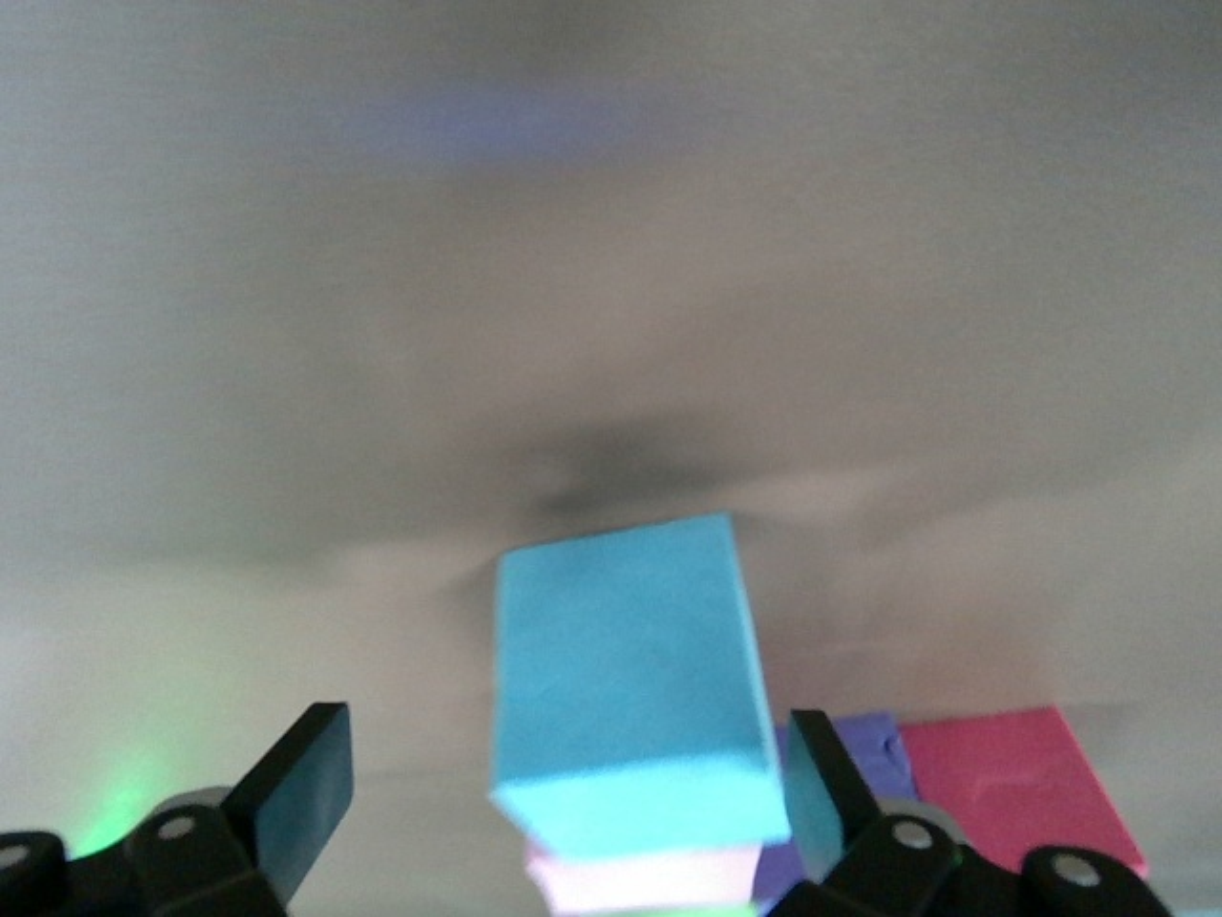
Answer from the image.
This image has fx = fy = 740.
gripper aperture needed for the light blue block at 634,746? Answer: 5.8 centimeters.
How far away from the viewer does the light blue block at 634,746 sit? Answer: 14.9 centimeters.
